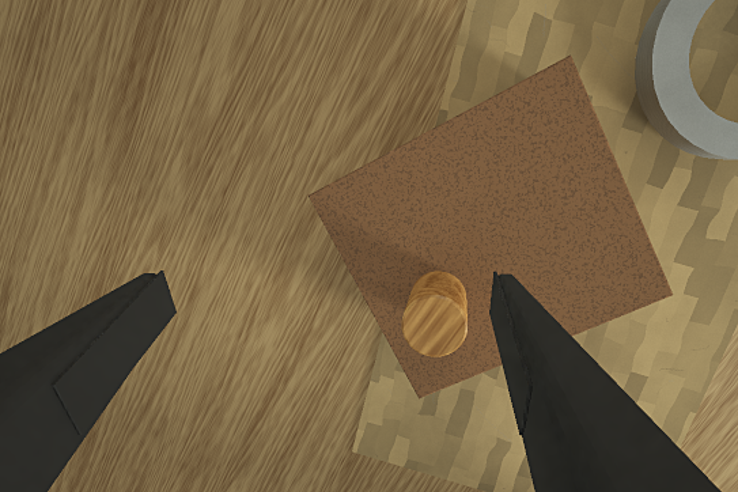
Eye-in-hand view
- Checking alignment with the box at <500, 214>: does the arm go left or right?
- Right
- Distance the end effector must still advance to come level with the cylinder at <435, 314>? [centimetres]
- 5.6 centimetres
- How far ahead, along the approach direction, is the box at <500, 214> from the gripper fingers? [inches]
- 3.9 inches
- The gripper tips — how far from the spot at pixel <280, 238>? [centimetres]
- 21.9 centimetres
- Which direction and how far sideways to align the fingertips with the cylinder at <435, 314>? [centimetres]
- Right: 2.8 centimetres
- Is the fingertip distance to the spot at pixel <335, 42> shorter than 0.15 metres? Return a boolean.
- False
